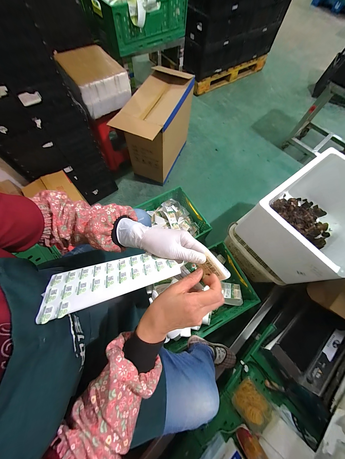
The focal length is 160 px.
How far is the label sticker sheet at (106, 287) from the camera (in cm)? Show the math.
Endpoints: (35, 318), (181, 264)
Physical span ≈ 24.3 cm
Apparent span = sqrt((181 - 35)^2 + (318 - 264)^2) = 156 px
Depth = focal length * physical span / apparent span = 160 * 24.3 / 156 = 24.9 cm
